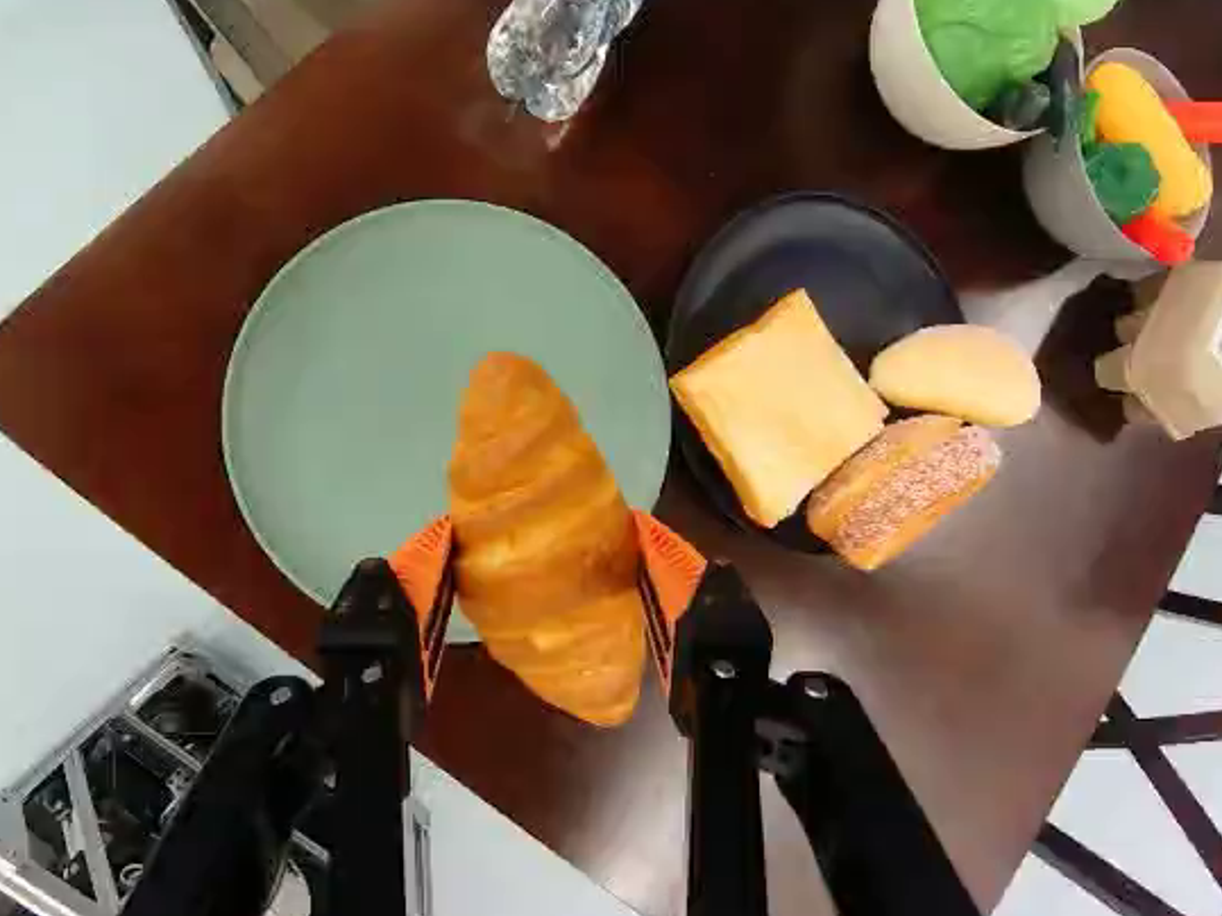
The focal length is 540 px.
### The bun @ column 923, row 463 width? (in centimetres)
6.2 centimetres

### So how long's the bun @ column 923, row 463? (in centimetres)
12.2 centimetres

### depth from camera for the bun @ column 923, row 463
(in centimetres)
33.5 centimetres

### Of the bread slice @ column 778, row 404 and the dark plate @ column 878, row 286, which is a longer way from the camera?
The dark plate

